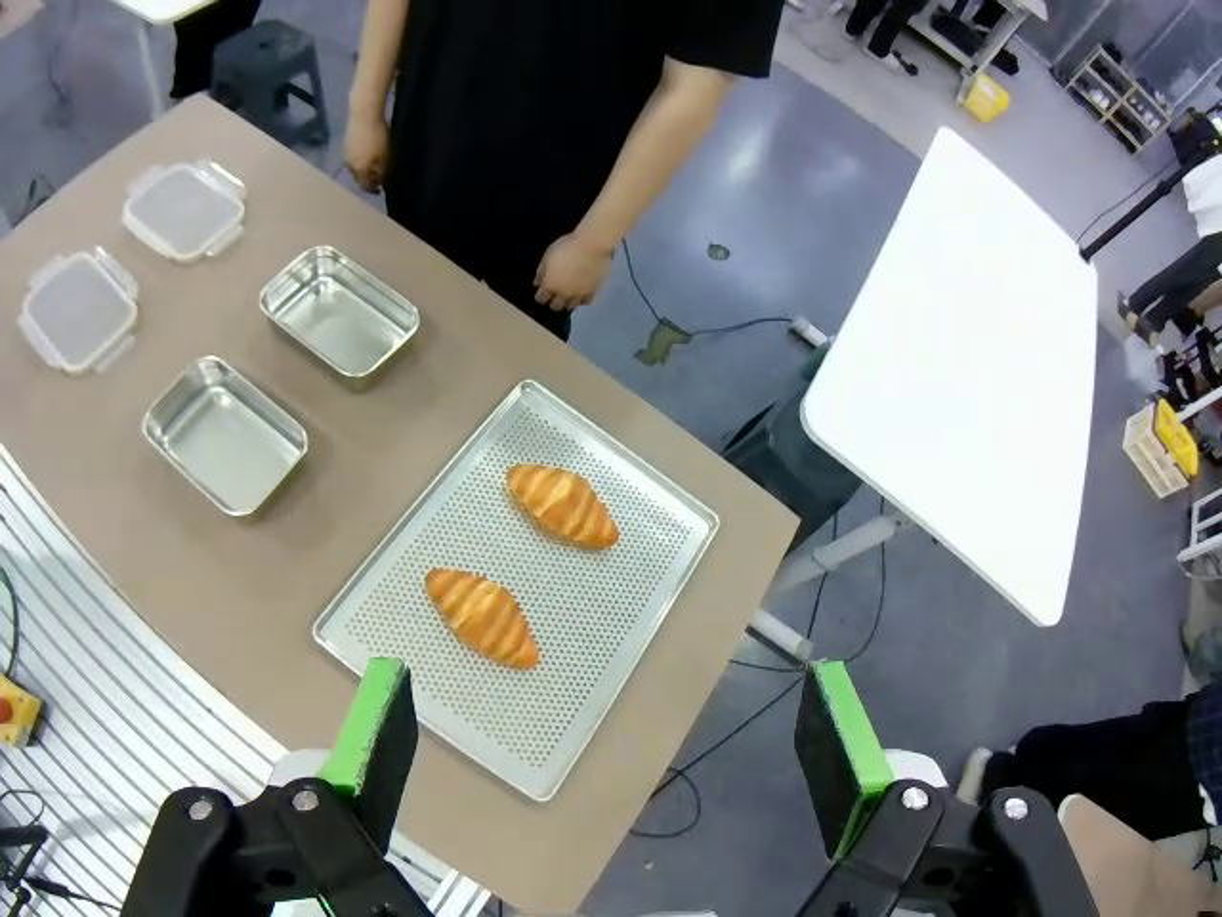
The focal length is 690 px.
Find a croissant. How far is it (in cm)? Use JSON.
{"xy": [482, 612], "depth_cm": 69.2}
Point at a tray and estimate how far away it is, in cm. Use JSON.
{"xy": [596, 606], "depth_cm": 77.9}
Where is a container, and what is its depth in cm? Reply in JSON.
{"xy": [325, 300], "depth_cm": 82.8}
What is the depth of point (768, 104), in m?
2.831
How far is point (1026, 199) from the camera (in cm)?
152.2
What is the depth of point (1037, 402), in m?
1.185
